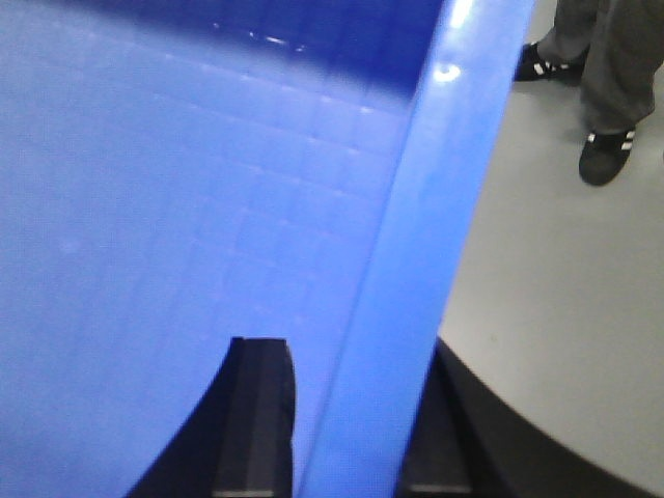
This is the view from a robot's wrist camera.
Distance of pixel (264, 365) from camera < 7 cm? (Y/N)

N.

